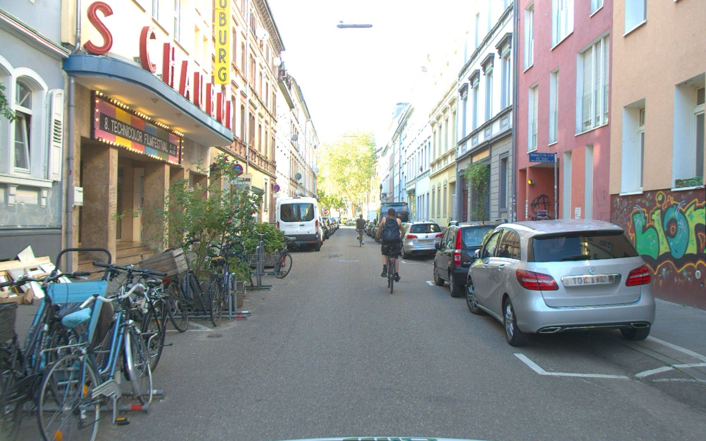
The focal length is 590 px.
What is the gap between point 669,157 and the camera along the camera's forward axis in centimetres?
1097

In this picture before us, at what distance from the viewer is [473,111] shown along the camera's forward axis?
29.4 metres

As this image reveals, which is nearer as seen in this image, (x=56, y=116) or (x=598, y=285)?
(x=598, y=285)

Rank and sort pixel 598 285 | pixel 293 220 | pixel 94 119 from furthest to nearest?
pixel 293 220, pixel 94 119, pixel 598 285

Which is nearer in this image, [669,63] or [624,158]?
[669,63]

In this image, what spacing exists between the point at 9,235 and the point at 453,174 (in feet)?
88.3

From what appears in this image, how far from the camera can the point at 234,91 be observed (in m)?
29.9

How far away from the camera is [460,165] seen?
3243 cm

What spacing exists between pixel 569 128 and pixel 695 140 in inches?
227

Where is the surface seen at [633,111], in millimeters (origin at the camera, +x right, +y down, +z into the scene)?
(5913, -2167, 12810)

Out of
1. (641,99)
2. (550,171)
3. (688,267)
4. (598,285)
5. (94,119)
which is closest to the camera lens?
(598,285)

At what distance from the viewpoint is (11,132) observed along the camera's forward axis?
10165 mm

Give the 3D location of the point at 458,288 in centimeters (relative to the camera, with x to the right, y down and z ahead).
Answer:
(210, 145, 1253)

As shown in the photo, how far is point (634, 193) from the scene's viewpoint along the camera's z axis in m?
12.3

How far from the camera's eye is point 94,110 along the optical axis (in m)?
13.1

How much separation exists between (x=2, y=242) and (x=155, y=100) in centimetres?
561

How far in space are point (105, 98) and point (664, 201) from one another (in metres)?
12.1

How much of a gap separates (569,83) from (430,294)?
768cm

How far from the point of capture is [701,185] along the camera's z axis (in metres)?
9.93

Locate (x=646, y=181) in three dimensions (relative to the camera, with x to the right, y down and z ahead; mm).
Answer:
(5714, -672, 11796)

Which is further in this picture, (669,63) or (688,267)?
(669,63)

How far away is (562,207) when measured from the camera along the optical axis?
55.3ft

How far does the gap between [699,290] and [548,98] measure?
30.5 feet
